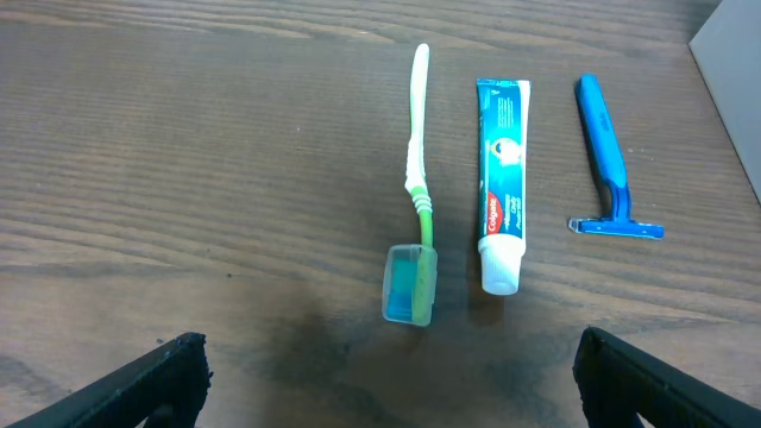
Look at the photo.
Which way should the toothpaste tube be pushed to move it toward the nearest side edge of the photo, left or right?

right

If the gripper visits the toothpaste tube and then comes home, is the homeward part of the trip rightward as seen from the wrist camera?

no

